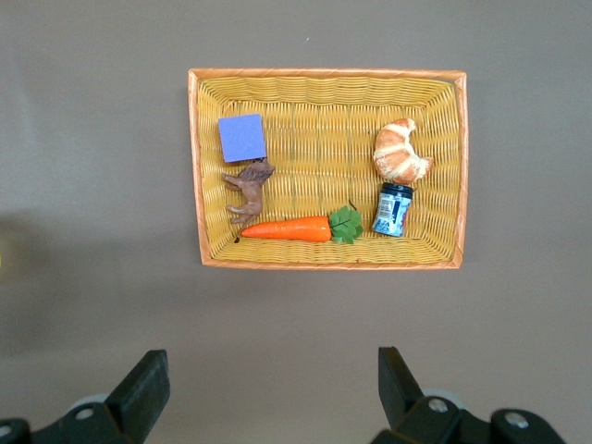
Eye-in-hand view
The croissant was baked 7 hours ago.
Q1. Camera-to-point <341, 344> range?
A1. about 61.1 centimetres

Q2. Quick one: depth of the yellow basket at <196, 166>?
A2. about 50.9 centimetres

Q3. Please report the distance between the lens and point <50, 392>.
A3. about 61.8 centimetres

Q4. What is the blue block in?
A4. The blue block is in the yellow basket.

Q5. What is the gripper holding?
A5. Nothing.

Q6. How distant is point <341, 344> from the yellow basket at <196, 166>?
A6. about 37.6 centimetres

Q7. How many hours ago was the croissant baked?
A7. The croissant was baked 7 hours ago.

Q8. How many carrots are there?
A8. There is one carrot.

